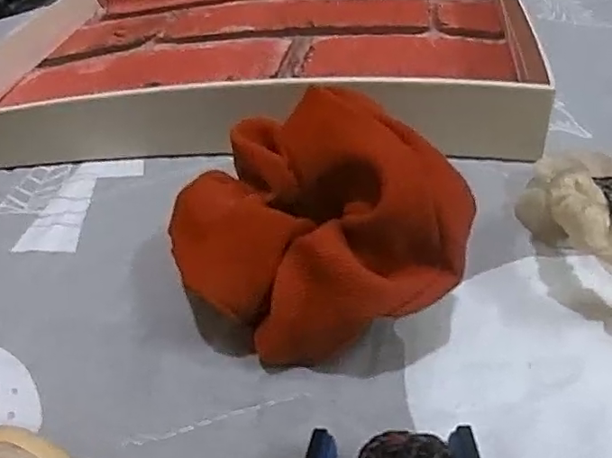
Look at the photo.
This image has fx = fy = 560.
Operator: Which way should the cream scrunchie at <564, 204> slide to reach the nearer side edge of the photo, right or left?
A: right B: left
Robot: A
Operator: With pixel x increasing to the right, is the cream scrunchie at <564, 204>'s x-coordinate minus the image centre's x positive or negative?
A: negative B: positive
Robot: B
